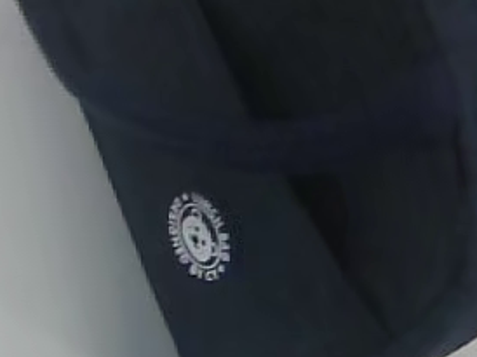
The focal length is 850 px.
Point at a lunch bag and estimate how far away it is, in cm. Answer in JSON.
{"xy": [321, 136], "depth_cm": 16.0}
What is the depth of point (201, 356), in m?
0.242
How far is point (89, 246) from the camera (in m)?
0.269
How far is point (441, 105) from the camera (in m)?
0.140
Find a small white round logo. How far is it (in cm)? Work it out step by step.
Location: (202, 235)
Opposite edges: (189, 194), (211, 282)
Size in pixels = √((211 − 189)² + (282 − 194)²) = 91 px
Real size ≈ 2.3 cm
Depth = focal length × real size ÷ size in pixels = 850 × 2.3 ÷ 91 = 21.5 cm
